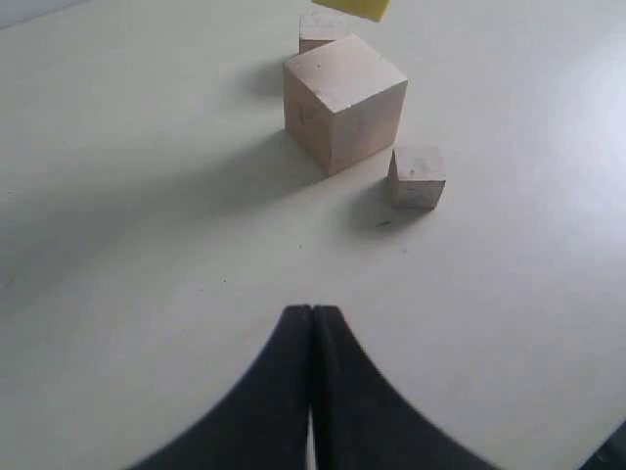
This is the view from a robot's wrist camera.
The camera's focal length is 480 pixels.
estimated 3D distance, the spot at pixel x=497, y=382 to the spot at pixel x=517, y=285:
8.4 centimeters
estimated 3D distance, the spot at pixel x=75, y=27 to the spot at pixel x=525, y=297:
57.4 centimeters
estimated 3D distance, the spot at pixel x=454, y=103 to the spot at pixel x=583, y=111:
13.4 centimeters
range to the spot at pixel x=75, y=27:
58.6 centimeters
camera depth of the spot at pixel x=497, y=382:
34.4 centimeters
